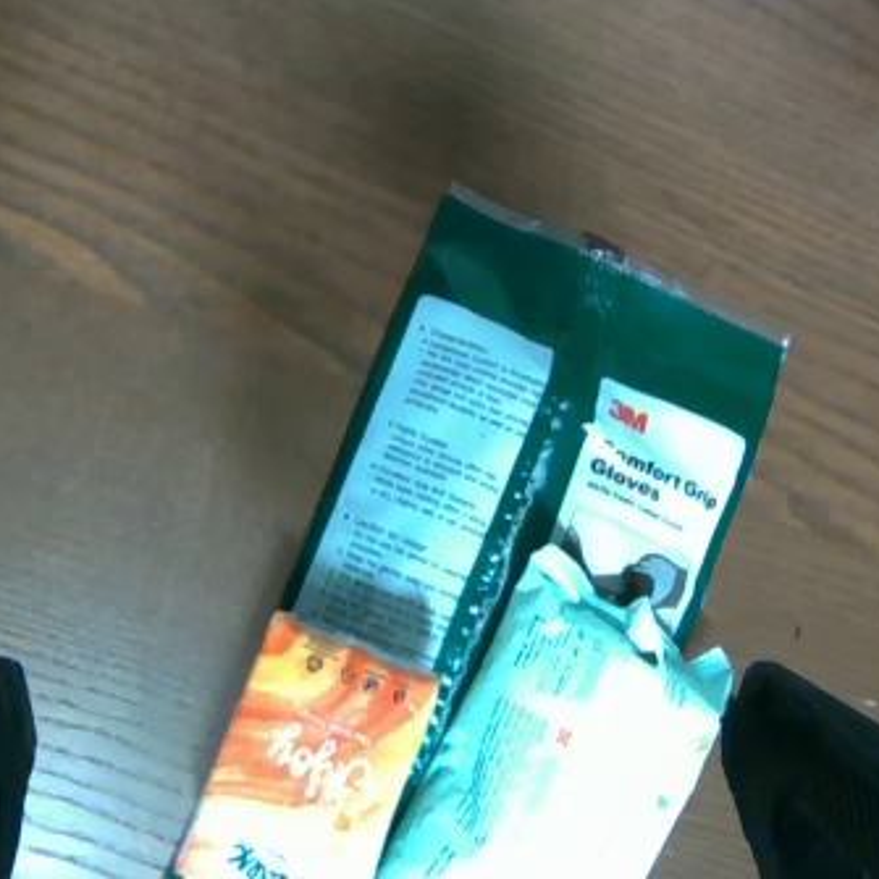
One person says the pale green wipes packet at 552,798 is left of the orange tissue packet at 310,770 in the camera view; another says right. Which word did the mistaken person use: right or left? Left
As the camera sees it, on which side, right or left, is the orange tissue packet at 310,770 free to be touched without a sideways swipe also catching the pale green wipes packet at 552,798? Left
